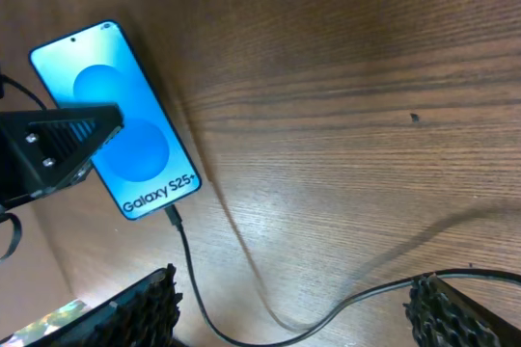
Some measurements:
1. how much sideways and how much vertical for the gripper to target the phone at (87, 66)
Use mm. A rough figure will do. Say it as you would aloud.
Left one hundred seventy-six millimetres; up forty-four millimetres.
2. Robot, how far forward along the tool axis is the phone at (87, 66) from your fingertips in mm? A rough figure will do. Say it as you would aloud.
Two hundred millimetres.
